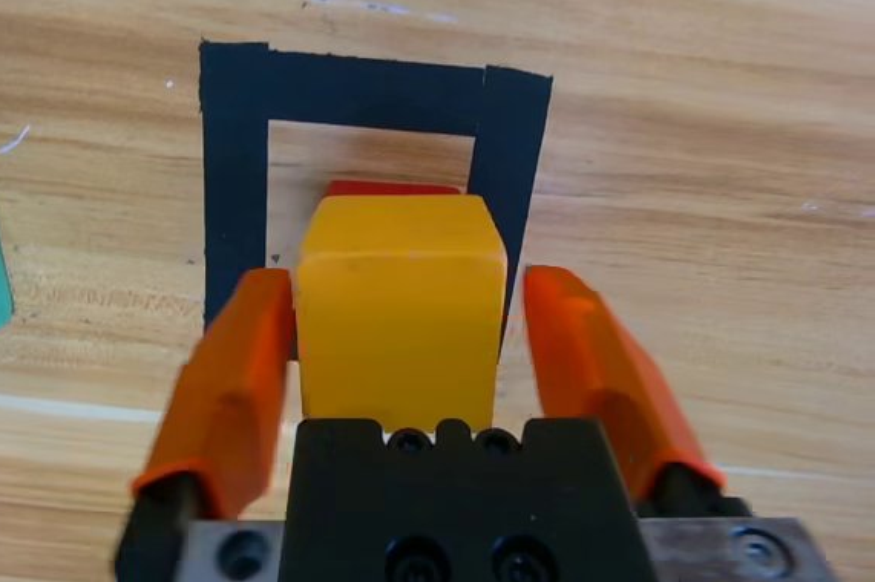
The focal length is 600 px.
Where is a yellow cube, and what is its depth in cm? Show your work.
Position in the image: (400, 273)
Opposite edges: (296, 313), (501, 313)
Size in pixels = 501 - 296 = 205 px
Physical size ≈ 3.9 cm
Distance from the camera = focal length * physical size / size in pixels = 600 * 3.9 / 205 = 11.4 cm
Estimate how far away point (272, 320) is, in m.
0.121
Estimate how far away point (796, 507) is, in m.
0.226
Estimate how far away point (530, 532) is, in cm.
6.8
